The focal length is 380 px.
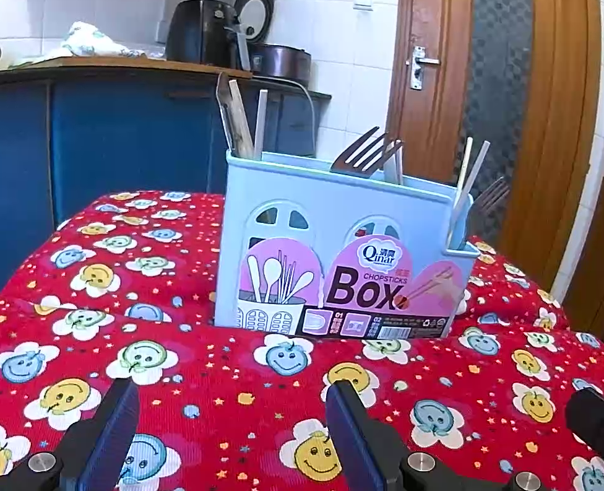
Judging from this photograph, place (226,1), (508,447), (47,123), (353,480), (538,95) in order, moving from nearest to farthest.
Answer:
(353,480)
(508,447)
(47,123)
(538,95)
(226,1)

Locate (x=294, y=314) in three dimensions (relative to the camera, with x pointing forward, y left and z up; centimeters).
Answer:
(24.9, 0.4, -4.5)

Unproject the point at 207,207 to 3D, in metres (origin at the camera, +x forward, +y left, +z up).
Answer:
(0.485, 0.122, 0.051)

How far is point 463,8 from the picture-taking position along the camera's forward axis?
1.20 meters

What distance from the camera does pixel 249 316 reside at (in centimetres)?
24.7

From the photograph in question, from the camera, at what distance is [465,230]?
0.29 m

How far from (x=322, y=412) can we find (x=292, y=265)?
0.09 m

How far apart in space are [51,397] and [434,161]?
4.944 feet

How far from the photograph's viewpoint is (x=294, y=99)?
1.32 m

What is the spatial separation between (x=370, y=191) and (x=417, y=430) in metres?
0.14

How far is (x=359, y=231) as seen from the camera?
0.23 m

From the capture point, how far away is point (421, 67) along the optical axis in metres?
1.34

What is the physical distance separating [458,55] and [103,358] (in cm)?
154.1

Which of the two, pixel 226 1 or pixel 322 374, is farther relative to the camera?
pixel 226 1

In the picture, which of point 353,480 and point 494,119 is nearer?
point 353,480

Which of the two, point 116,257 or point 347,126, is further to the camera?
point 347,126

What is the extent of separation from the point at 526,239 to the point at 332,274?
57.70 inches

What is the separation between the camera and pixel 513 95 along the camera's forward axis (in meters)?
1.25

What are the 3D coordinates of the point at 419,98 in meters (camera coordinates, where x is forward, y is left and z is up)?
(1.385, -0.478, 0.578)

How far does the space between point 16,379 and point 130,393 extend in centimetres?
12.0

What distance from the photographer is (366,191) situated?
22.5 centimetres

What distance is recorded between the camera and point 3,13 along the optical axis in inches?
26.50

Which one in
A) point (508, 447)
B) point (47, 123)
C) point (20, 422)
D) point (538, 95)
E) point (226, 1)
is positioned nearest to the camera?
point (20, 422)
